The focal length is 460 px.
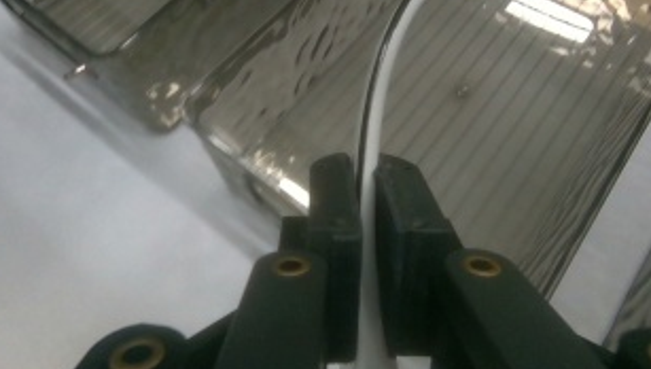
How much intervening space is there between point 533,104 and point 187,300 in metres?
0.220

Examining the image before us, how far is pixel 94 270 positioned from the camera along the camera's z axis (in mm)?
242

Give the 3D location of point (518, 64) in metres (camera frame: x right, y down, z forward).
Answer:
(0.118, -0.073, 0.279)

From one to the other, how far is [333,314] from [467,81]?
9.07 inches

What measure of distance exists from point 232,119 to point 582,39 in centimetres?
22.2

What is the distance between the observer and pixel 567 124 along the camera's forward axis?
0.262 m

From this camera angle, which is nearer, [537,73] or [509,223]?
[509,223]

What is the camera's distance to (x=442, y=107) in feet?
0.884

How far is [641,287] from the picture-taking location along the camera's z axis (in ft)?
0.716

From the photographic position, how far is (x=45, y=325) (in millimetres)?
232

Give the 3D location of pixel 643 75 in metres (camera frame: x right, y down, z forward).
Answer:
(0.189, -0.065, 0.271)

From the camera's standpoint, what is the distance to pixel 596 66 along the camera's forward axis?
0.906 ft

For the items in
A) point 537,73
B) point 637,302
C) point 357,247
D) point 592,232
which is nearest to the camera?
point 357,247

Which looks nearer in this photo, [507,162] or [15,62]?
[507,162]

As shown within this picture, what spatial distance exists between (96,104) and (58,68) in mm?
43

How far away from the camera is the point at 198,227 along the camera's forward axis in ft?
0.815

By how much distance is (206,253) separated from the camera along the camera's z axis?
0.243 m

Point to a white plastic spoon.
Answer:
(378, 104)
